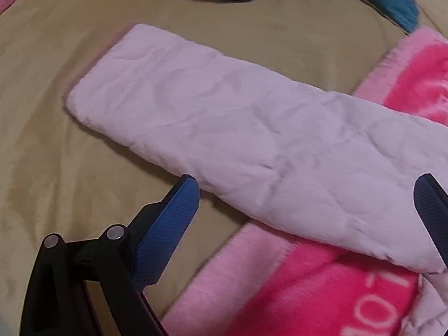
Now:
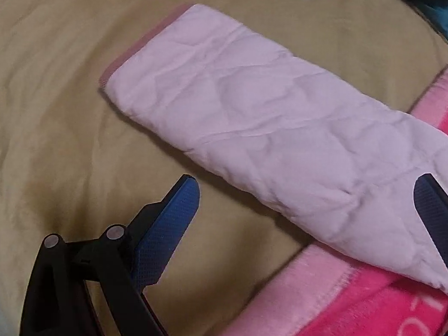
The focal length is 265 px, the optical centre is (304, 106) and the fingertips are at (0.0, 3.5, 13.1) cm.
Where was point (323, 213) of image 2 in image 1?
[247, 188]
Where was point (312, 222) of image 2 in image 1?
[239, 198]
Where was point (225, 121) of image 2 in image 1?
[160, 117]
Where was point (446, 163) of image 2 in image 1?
[383, 134]
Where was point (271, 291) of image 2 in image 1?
[212, 268]
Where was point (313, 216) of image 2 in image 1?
[238, 192]
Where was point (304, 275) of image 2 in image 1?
[242, 252]
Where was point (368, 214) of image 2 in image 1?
[290, 186]
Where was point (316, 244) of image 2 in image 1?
[251, 221]
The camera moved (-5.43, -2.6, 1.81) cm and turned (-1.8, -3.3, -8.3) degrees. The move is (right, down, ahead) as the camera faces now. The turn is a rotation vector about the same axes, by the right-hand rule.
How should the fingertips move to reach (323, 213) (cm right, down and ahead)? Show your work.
In image 1: (247, 188)
Lens distortion: too large to triangulate
Depth by eye ≈ 17.9 cm
Right of the camera ≈ 1.3 cm
Down from the camera ≈ 7.7 cm
Offset = (right, down, depth) − fingertips = (1.3, 7.7, 17.9) − (0.0, 3.5, 13.1) = (1.3, 4.2, 4.8) cm
Between the fingers? no
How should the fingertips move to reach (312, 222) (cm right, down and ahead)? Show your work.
In image 1: (239, 198)
Lens distortion: too large to triangulate
Depth by eye ≈ 17.8 cm
Right of the camera ≈ 0.6 cm
Down from the camera ≈ 8.4 cm
Offset = (right, down, depth) − fingertips = (0.6, 8.4, 17.8) − (0.0, 3.5, 13.1) = (0.6, 4.9, 4.7) cm
Between the fingers? no
